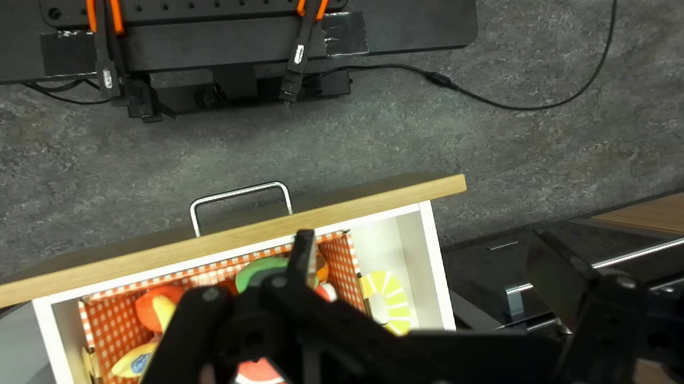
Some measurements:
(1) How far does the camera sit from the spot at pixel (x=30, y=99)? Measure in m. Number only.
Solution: 1.065
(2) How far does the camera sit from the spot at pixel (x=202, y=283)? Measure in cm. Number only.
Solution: 46.9
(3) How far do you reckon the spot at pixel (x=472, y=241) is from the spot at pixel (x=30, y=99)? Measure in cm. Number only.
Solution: 135.9
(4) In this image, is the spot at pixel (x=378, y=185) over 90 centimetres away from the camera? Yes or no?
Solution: No
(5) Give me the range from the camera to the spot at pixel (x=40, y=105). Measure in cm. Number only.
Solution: 107.0
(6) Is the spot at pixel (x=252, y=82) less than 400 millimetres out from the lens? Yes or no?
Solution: No
